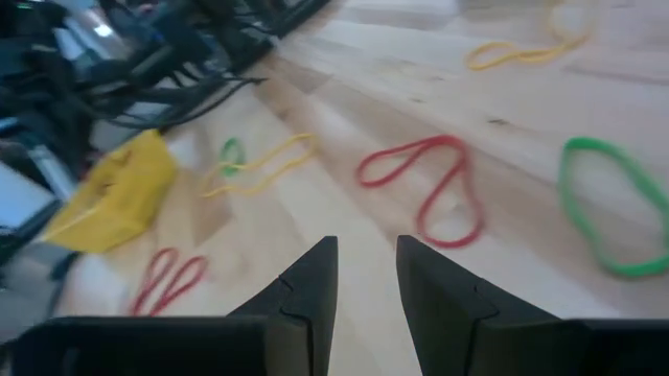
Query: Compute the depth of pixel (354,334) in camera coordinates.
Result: 17.2cm
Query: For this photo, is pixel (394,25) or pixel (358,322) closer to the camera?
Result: pixel (358,322)
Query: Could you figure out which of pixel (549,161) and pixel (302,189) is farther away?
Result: pixel (302,189)
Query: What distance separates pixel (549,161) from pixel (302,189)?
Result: 17.1cm
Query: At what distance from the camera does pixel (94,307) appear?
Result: 32.8cm
